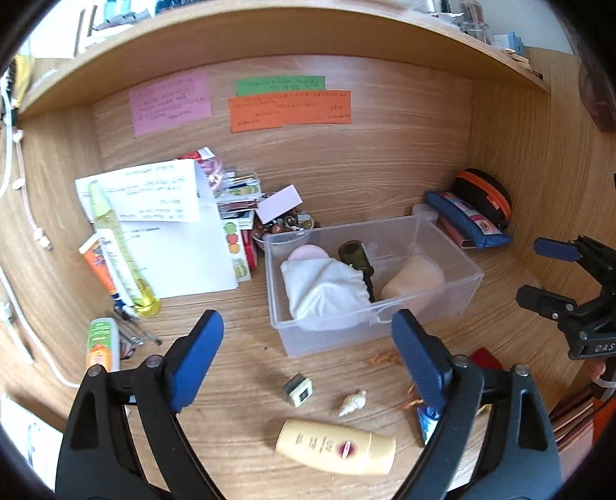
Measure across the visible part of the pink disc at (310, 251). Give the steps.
Physical span ≈ 4.5 cm
Endpoints: (291, 253), (324, 250)
Span in the image = √((324 − 291)² + (253 − 250)²) = 33 px
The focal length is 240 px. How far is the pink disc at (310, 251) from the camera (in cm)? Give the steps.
Distance = focal length × physical span / span in the image = 240 × 4.5 / 33 = 32.7 cm
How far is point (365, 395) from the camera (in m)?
0.203
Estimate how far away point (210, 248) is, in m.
0.312
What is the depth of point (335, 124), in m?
0.372
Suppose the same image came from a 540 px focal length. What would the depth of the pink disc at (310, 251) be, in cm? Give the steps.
Distance = focal length × physical span / span in the image = 540 × 4.5 / 33 = 73.6 cm
